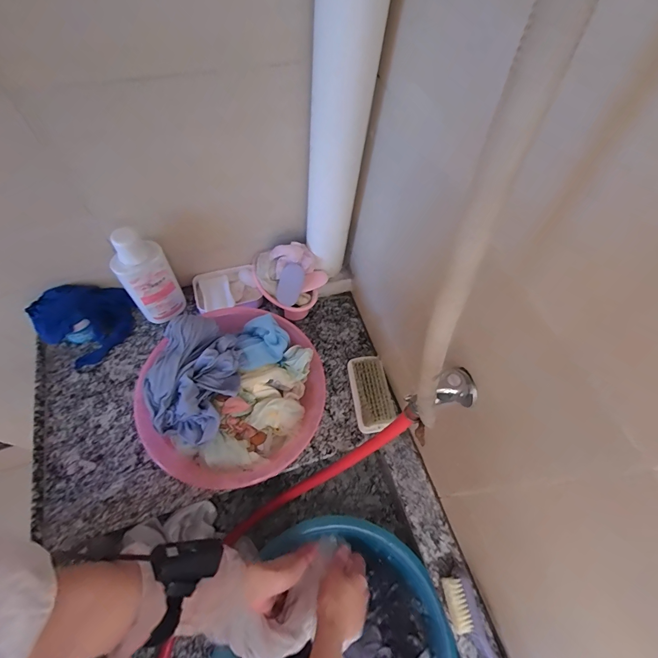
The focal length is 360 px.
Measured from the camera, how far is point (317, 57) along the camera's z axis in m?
0.39

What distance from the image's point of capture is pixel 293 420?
56.5cm

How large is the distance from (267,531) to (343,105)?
2.399 feet

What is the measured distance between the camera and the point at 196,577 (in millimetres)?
384

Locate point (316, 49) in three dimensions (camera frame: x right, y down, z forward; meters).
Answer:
(-0.014, -0.305, 0.383)

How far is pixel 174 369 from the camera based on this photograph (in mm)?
510

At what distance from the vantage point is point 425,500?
0.59 m

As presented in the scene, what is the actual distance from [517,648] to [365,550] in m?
0.23

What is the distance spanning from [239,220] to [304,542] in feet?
1.85

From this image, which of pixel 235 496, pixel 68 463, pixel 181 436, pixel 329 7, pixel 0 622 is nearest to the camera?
pixel 0 622

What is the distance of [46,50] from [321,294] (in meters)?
0.53

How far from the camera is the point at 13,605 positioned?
261 millimetres

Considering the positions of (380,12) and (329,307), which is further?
(329,307)

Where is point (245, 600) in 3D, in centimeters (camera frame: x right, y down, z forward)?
(-10.4, 33.6, 44.5)

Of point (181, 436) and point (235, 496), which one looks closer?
point (181, 436)

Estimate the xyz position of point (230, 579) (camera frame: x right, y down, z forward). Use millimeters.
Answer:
(-116, 294, 420)

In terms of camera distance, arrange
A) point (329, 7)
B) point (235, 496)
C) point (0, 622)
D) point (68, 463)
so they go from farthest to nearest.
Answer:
point (235, 496) → point (68, 463) → point (329, 7) → point (0, 622)

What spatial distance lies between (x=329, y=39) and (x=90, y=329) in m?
0.58

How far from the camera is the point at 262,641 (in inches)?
19.63

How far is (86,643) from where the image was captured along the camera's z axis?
0.33 meters

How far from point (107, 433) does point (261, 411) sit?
280 mm

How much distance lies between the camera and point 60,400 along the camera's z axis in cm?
60.4

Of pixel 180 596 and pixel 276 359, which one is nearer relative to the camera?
pixel 180 596
